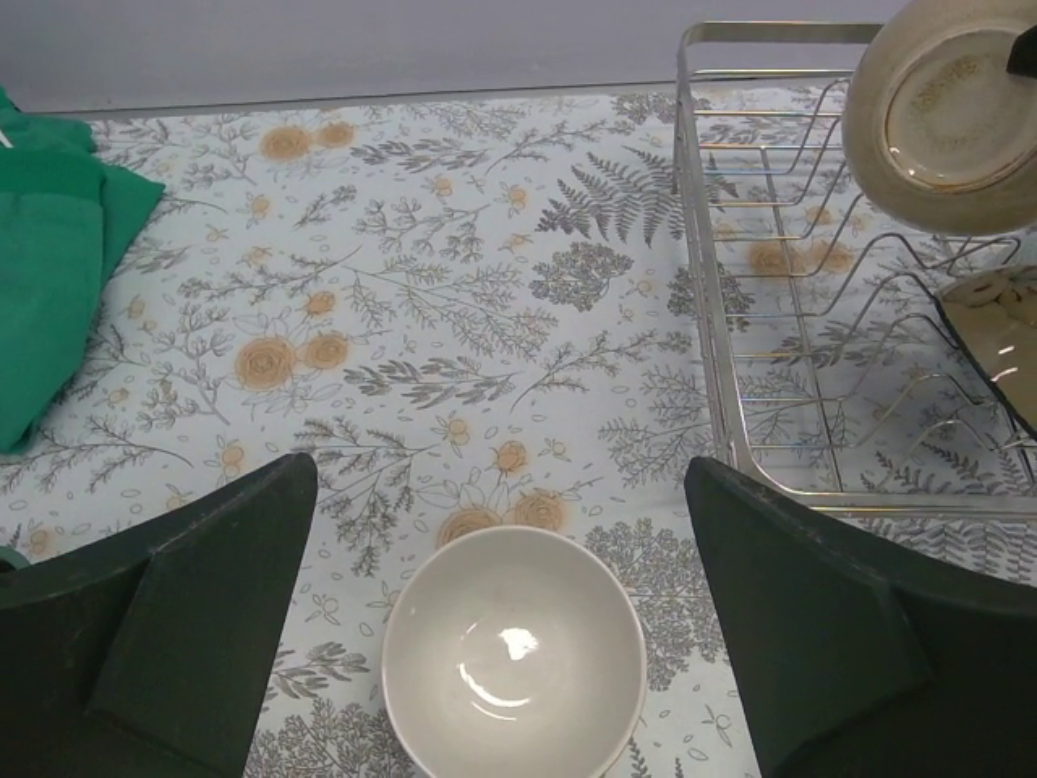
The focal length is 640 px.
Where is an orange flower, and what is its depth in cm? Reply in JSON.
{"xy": [264, 363], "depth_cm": 41.7}
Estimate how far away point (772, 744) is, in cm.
10.4
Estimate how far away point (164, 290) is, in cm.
44.4
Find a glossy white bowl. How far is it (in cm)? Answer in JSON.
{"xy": [516, 665], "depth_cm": 33.2}
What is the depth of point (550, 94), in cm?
53.1
